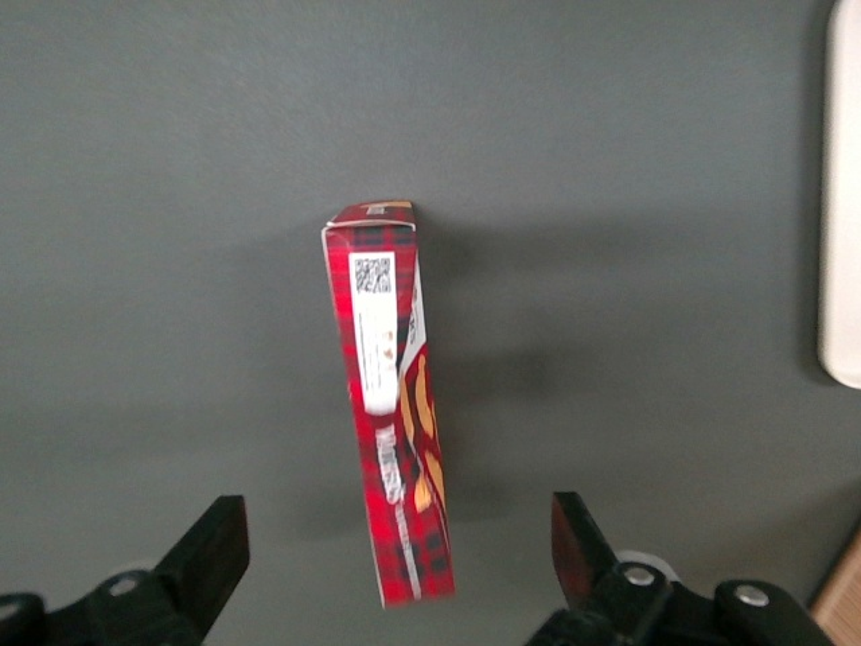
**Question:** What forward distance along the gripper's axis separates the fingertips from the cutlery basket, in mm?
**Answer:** cutlery basket not visible

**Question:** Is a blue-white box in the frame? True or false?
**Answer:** false

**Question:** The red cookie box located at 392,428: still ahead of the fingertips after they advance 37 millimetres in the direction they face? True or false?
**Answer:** true

